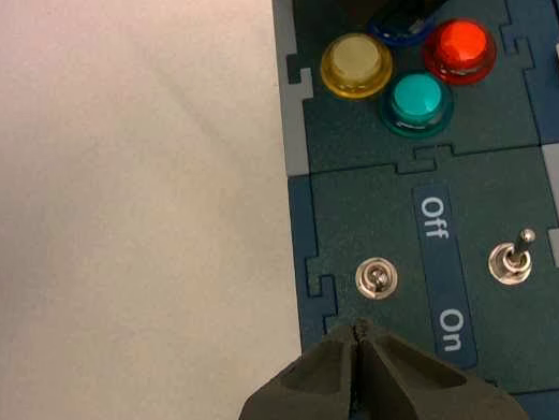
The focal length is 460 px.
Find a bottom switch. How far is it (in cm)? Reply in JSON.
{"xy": [376, 279], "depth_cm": 18.6}
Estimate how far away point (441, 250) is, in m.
0.188
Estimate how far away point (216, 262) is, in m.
0.287
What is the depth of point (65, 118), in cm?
32.5
